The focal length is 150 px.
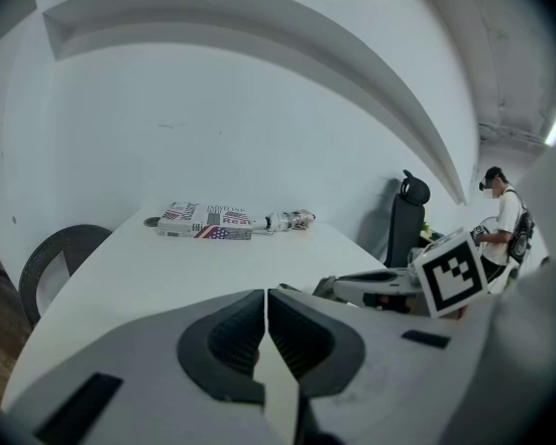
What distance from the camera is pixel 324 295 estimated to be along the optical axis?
9.63 inches

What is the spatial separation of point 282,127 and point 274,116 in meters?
0.046

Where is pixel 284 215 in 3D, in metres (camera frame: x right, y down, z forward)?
(0.022, -0.025, 0.534)

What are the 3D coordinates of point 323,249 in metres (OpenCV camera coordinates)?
(0.148, 0.089, 0.489)

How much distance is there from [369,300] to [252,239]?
12.94 inches

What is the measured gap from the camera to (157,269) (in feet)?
0.774

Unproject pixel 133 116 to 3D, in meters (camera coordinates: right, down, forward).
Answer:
(-0.436, -0.322, 0.282)

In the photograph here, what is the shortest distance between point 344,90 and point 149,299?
884mm

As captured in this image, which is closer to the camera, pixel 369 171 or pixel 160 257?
pixel 160 257

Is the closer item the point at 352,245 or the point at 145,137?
the point at 145,137

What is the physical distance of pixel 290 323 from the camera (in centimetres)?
8.3

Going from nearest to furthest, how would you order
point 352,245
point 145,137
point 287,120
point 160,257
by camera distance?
point 160,257 < point 145,137 < point 287,120 < point 352,245

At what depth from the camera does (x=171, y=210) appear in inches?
15.21

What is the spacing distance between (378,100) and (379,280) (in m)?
0.849

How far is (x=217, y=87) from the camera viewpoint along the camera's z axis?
345 mm

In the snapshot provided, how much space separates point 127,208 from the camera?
387 mm

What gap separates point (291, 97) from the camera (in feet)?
1.435

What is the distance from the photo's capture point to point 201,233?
0.367m

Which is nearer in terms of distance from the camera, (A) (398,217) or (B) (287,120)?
(B) (287,120)

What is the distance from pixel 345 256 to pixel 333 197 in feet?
1.028

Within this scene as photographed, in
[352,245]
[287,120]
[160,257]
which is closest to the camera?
[160,257]

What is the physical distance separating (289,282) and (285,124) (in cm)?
49.6

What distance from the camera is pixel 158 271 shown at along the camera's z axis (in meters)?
0.233
